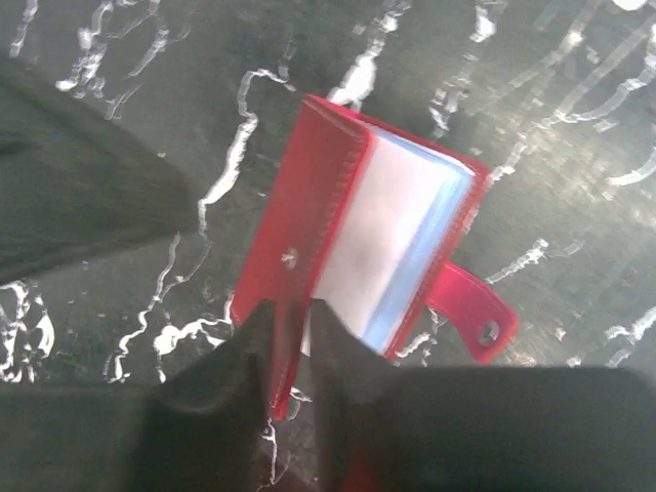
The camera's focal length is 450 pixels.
What's the 3D distance the point at (237, 135) to the point at (433, 37)?

9.2 centimetres

Camera-to-point at (237, 135) range?

20.3 centimetres

Estimate the camera's range to the point at (608, 90).

16.7 centimetres

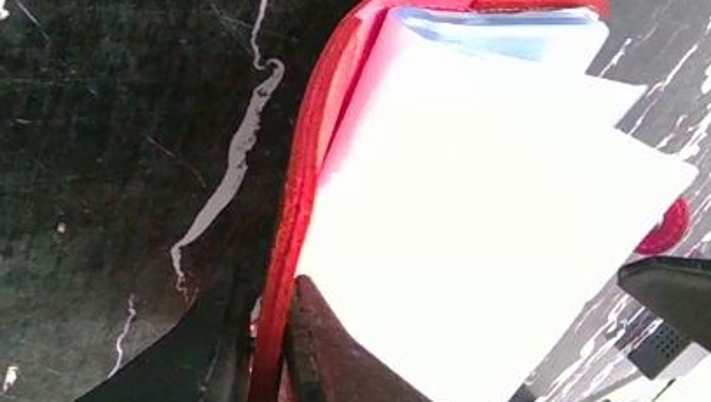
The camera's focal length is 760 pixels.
What's the 3D distance the point at (400, 254) to the point at (430, 46)?

4.8 centimetres

Camera-to-point at (222, 334) range?

10.5 centimetres

Estimate the camera's range to the point at (430, 46).

14.7 centimetres

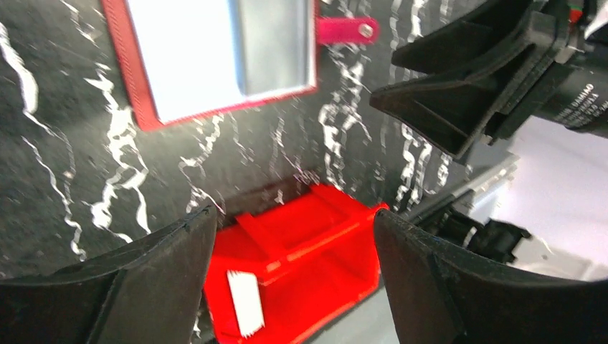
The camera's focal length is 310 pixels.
What's the 3D distance the point at (323, 89) to the point at (211, 169)?

13.2 centimetres

Camera-to-point at (114, 64) range?

19.5 centimetres

Estimate the camera's range to the point at (211, 169).

26.5 centimetres

